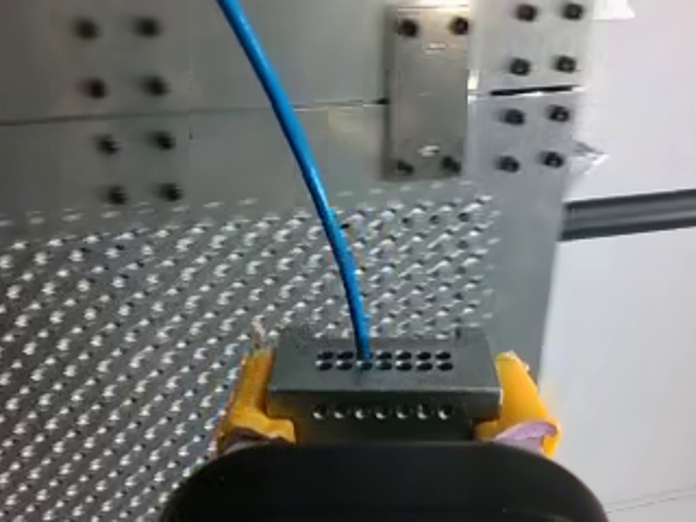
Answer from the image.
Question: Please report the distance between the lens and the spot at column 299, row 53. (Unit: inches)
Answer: Around 14.6 inches

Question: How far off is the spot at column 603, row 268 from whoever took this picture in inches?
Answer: Around 54.5 inches

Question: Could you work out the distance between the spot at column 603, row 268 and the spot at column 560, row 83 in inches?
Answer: Around 42.2 inches

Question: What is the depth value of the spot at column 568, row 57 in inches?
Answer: Around 15.7 inches

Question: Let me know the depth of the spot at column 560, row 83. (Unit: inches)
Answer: Around 15.9 inches

